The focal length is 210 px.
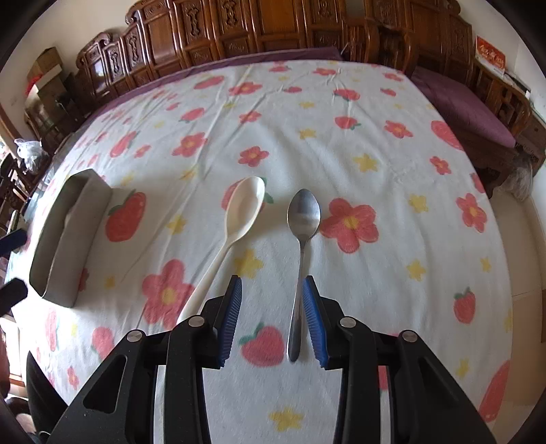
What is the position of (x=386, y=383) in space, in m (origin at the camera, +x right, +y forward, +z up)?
(0.090, 0.114, -0.121)

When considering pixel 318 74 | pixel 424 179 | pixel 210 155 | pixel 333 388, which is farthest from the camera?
pixel 318 74

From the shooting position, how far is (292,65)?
15.36 inches

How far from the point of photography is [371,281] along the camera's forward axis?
0.155 metres

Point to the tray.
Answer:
(80, 236)

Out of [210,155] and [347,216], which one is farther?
[210,155]

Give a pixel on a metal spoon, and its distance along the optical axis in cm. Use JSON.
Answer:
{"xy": [303, 212], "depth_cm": 18.2}

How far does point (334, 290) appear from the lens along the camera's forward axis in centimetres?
15.7

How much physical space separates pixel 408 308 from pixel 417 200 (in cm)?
11.3

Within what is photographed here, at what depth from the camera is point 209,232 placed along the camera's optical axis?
0.199 meters

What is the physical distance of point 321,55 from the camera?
26.63 inches

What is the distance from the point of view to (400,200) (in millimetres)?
186

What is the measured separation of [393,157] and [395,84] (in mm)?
275

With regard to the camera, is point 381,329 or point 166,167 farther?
point 166,167

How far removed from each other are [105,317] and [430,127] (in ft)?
1.724

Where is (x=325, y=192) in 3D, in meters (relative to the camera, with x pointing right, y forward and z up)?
(0.053, 0.202, 0.038)

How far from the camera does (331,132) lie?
24.4 centimetres

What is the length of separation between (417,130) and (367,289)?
25.8cm

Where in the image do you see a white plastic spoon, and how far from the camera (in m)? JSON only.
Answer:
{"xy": [246, 202], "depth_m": 0.192}

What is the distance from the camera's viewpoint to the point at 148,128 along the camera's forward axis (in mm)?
338
